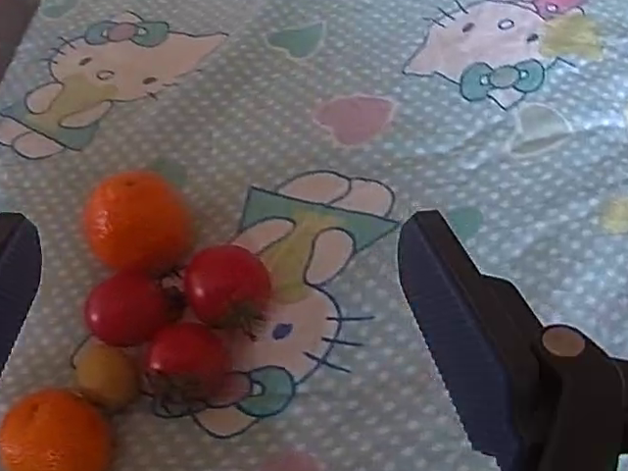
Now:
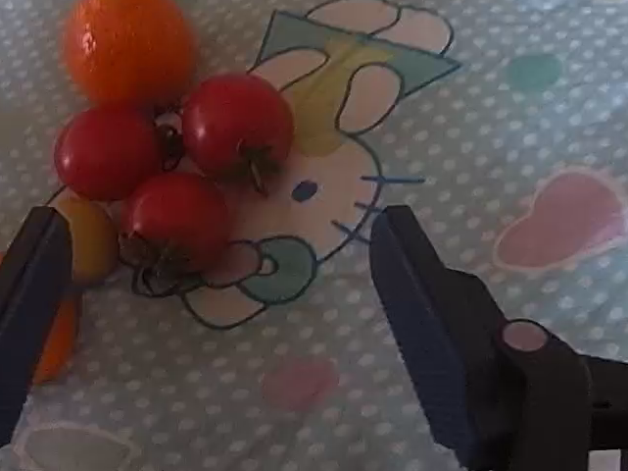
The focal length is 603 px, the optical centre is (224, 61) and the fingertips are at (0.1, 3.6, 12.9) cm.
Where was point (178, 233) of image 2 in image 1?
[187, 368]
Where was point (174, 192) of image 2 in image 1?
[182, 338]
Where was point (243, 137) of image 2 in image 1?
[232, 294]
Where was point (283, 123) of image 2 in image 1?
[262, 280]
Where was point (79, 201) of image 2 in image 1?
[106, 347]
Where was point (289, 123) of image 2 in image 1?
[267, 280]
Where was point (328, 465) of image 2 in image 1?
out of view
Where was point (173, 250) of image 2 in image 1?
[184, 381]
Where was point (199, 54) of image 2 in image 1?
[192, 225]
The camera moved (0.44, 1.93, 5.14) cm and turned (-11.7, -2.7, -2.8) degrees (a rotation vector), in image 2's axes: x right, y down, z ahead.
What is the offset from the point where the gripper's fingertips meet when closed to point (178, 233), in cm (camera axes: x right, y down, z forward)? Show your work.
Match in image 1: (187, 368)
Lens distortion: too large to triangulate
Depth ≈ 14.9 cm
Right of the camera ≈ -1.2 cm
Down from the camera ≈ 4.4 cm
Offset = (right, down, depth) − fingertips = (-1.2, 4.4, 14.9) − (0.1, 3.6, 12.9) = (-1.3, 0.8, 2.0) cm
If I closed now, would that point be between the fingertips? no
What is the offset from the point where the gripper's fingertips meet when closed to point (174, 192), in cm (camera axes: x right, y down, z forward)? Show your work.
Match in image 1: (182, 338)
Lens distortion: too large to triangulate
Depth ≈ 15.6 cm
Right of the camera = (x − centre x) × depth ÷ focal length = (174 − 224) × 15.6 ÷ 603 = -1.3 cm
Down from the camera = (y − centre y) × depth ÷ focal length = (192 − 61) × 15.6 ÷ 603 = 3.4 cm
Offset = (right, down, depth) − fingertips = (-1.3, 3.4, 15.6) − (0.1, 3.6, 12.9) = (-1.4, -0.2, 2.7) cm
If I closed now, would that point be between the fingertips? no
